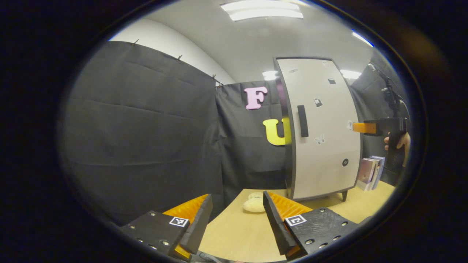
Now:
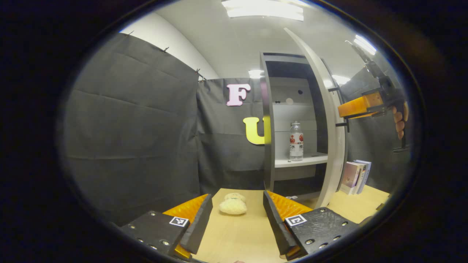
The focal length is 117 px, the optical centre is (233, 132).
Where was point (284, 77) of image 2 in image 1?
hidden
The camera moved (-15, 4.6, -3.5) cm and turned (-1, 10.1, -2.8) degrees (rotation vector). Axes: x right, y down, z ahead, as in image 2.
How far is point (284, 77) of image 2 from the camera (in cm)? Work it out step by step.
Same point in image 1: hidden, so can't triangulate
Depth ≈ 79.9 cm
